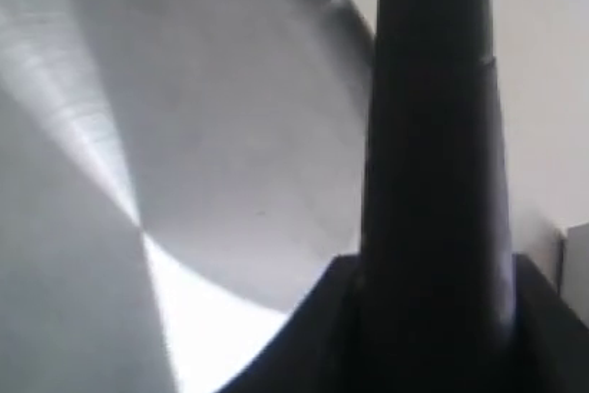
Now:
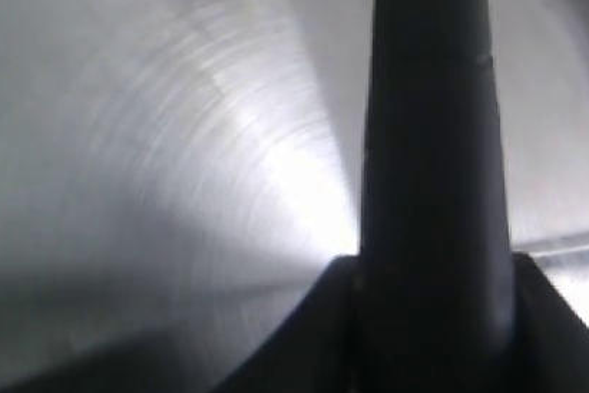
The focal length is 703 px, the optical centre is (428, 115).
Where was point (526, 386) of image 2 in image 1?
on the gripper
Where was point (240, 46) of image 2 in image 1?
[13, 31]
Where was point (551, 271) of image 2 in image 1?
[305, 245]
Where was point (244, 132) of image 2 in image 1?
[16, 104]
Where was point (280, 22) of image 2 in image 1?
[53, 14]
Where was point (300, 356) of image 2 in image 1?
on the gripper
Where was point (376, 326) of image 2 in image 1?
on the gripper
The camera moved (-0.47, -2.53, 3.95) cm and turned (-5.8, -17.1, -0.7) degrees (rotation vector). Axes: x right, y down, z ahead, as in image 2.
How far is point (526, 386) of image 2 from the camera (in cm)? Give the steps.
In image 1: it moves with the camera, so can't triangulate
Estimated depth ≈ 8.8 cm
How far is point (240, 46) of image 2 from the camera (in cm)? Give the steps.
In image 1: (13, 31)
Lens distortion: too large to triangulate
Estimated depth ≈ 15.5 cm
